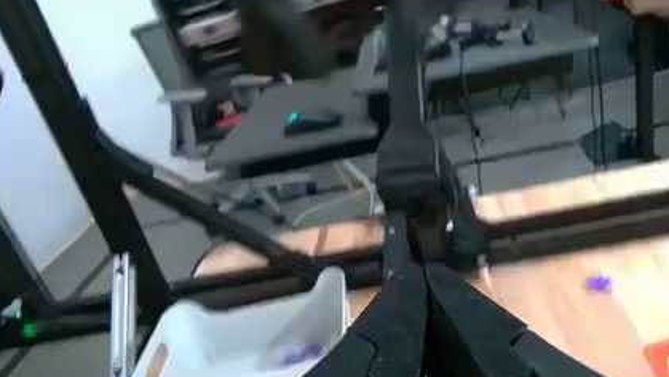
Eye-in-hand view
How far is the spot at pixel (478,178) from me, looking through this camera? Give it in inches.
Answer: Around 106 in.
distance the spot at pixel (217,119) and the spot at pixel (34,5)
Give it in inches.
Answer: Around 90 in.
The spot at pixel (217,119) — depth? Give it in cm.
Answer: Around 281 cm.
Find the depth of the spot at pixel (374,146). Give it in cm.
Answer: Around 103 cm.
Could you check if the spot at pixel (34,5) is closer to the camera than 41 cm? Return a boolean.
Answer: False
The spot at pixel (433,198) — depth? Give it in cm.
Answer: Around 58 cm.
